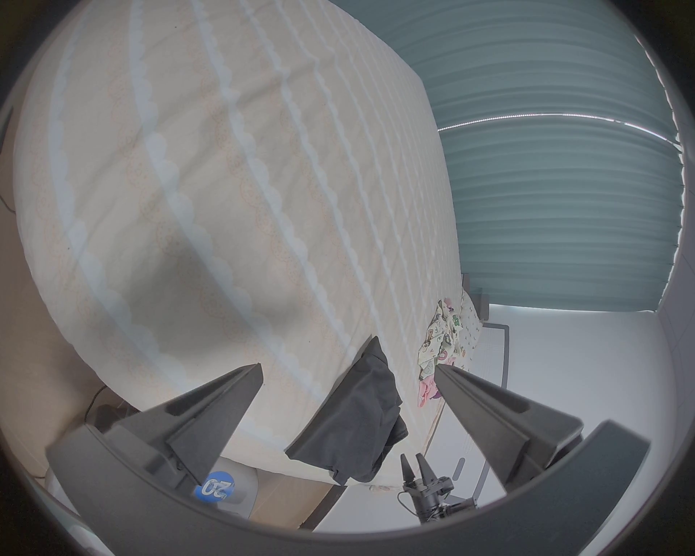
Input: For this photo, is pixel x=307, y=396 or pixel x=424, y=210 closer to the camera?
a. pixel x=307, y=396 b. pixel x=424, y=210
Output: a
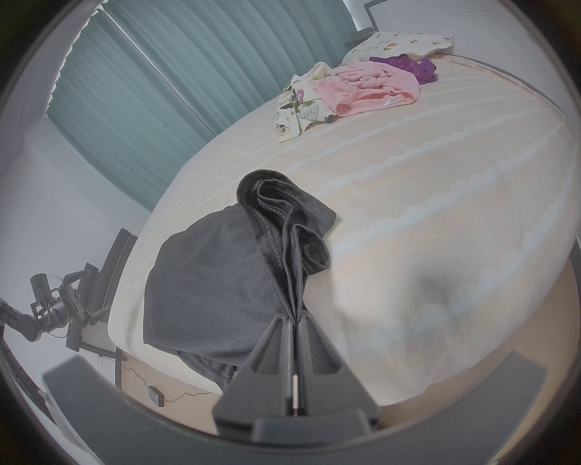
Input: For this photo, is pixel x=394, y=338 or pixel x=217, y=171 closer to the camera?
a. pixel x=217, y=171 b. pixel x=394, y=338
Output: b
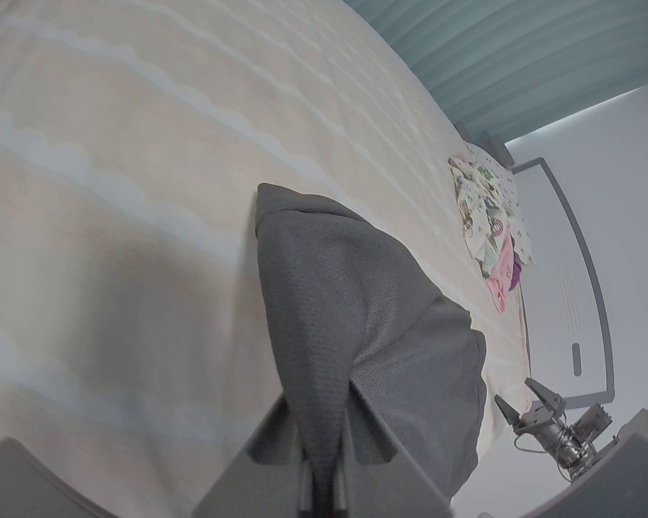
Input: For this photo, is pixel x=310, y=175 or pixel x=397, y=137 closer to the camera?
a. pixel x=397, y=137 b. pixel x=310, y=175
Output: b
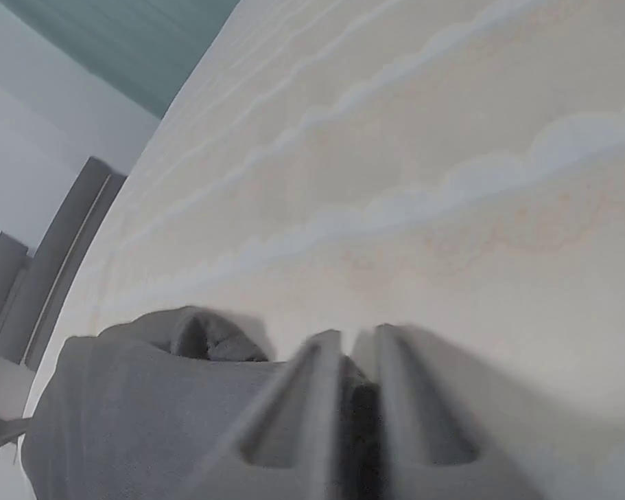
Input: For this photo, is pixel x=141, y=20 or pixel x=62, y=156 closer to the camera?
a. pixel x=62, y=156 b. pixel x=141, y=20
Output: b
